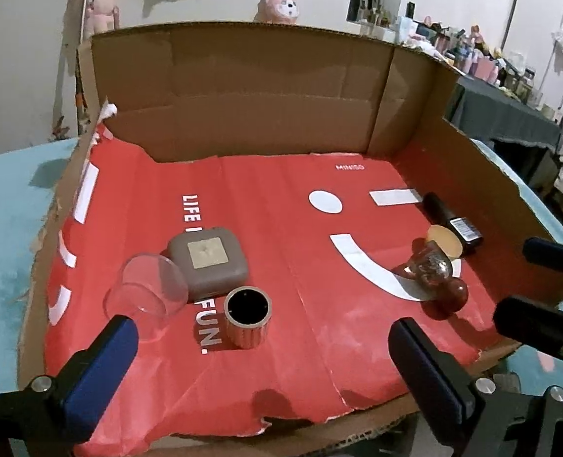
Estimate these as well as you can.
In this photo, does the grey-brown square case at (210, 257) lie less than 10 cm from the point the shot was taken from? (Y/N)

N.

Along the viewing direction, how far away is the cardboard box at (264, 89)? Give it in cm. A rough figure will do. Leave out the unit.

26

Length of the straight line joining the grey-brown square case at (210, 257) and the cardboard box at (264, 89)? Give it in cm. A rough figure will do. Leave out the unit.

17

